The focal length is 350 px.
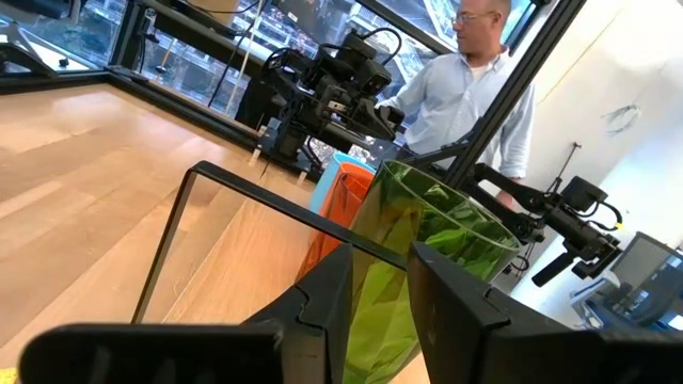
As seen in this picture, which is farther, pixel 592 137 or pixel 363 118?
pixel 592 137

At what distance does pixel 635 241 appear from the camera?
2266 mm

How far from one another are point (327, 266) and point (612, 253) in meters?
0.759

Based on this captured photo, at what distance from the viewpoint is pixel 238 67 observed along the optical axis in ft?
3.654

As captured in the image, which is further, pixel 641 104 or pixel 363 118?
pixel 641 104

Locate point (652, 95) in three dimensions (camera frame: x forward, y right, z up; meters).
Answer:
(2.328, 2.098, 0.681)

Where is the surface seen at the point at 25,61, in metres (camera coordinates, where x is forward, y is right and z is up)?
(0.505, -0.471, 0.198)

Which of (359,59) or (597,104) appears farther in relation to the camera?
(597,104)

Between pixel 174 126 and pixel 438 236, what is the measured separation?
0.599 metres

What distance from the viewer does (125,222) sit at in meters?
0.340

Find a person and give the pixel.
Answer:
(470, 85)

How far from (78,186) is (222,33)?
3.035 ft

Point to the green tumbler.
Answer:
(427,235)

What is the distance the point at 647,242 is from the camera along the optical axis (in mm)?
2213

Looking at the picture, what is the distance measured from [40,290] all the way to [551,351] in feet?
1.031

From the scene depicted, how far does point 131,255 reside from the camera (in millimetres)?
309

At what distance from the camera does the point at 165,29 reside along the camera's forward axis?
1.066 meters

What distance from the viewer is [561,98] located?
2382 mm

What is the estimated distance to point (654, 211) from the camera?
2396 mm
